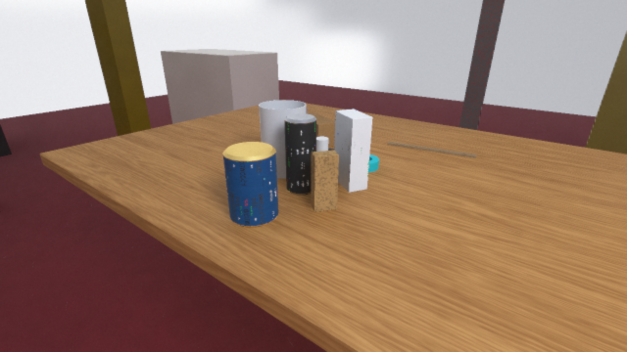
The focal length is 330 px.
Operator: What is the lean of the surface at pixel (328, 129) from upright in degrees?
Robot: 0 degrees
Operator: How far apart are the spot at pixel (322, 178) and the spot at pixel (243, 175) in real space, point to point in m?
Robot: 0.123 metres
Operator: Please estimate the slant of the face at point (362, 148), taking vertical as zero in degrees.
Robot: 0 degrees
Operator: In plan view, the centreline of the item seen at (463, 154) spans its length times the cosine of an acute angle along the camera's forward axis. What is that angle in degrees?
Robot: 63 degrees
